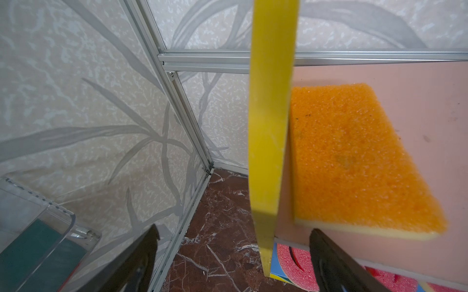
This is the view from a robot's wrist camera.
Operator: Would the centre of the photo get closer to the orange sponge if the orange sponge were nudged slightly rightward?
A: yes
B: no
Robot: B
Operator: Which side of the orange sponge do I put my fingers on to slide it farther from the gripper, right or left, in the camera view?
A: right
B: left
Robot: B
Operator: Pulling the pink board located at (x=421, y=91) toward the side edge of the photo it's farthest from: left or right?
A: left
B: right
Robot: A
